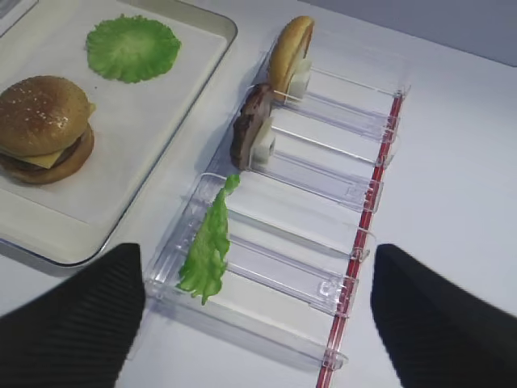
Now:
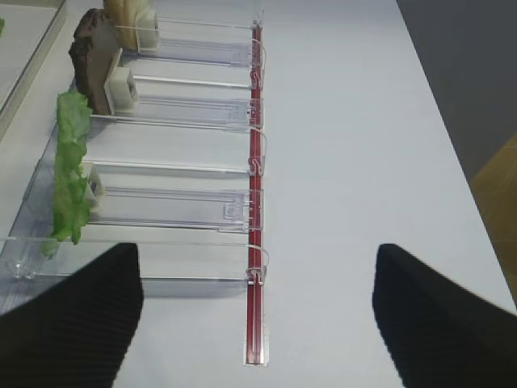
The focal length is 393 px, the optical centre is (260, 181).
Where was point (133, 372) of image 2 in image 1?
out of view
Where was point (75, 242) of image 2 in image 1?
[202, 303]
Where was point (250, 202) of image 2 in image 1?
[343, 287]
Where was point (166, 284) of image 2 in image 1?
[257, 340]
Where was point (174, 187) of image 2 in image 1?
[284, 250]
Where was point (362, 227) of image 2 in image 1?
hidden
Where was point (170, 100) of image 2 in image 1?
[300, 160]
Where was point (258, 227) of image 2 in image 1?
[344, 314]
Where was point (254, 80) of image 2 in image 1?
[381, 158]
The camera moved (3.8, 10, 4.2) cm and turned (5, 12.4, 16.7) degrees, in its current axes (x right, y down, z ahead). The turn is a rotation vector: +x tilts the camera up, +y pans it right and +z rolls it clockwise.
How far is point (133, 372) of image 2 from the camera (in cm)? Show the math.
Match in image 1: out of view, so can't triangulate
Depth ≈ 25.4 cm
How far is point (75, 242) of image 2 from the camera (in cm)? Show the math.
Match in image 1: (202, 303)
Lens distortion: small
Without the rotation = (202, 303) rotated by (-5, -12.4, -16.7) degrees = (155, 374)
Disparity in y = 374 − 242 = 132 px
Pixels from centre = 374 − 181 = 193 px
Depth = (focal length × move down − pixels from centre × move ahead) / disparity = (393 × 10 − 193 × 4.2) / 132 = (3930 − 810.6) / 132 = 3119.4 / 132 = 23.6 cm
